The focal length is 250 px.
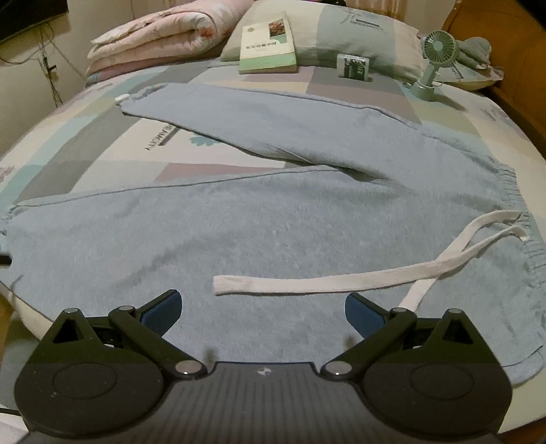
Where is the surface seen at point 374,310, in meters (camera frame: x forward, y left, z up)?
(0.100, -0.048, -0.033)

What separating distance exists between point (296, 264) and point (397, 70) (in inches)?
26.84

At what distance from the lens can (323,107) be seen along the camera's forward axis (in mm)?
422

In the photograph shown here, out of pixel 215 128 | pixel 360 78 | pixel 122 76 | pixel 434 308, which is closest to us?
pixel 434 308

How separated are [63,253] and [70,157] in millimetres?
305

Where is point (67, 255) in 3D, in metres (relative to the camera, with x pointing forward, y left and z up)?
(0.245, 0.246, -0.026)

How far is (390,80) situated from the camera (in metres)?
0.549

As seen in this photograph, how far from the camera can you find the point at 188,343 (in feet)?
0.598

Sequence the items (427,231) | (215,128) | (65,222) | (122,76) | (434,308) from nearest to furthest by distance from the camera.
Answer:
(434,308)
(427,231)
(65,222)
(215,128)
(122,76)

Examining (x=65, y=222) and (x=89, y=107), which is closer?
(x=65, y=222)

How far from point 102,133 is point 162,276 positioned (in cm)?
45.5

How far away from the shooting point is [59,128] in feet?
1.912

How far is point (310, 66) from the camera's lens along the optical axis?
639 mm

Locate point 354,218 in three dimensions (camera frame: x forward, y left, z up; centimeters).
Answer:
(24.6, -9.1, 1.6)

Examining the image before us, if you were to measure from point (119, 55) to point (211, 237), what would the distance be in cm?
124.6

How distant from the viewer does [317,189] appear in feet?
0.888

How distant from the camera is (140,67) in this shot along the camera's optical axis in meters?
0.889

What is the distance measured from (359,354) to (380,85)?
0.677 m

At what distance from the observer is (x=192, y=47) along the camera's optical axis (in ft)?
2.508

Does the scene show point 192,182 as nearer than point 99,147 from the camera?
Yes

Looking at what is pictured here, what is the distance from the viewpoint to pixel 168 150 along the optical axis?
1.222 ft

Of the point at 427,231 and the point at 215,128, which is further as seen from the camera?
the point at 215,128

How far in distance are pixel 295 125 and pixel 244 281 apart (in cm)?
28.7
